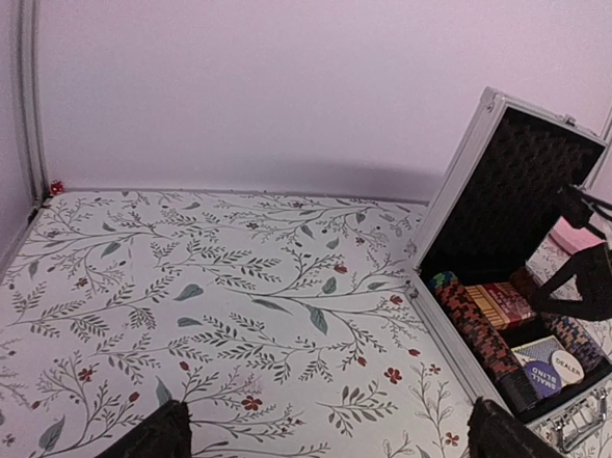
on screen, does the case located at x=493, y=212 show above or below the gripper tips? above
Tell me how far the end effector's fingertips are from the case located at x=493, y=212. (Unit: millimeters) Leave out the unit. 344
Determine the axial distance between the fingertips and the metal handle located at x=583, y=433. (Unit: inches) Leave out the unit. 3.5
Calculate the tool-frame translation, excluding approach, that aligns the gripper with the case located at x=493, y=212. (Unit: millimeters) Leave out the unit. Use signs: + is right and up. 183, -39
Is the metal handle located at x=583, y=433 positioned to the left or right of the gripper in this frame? right
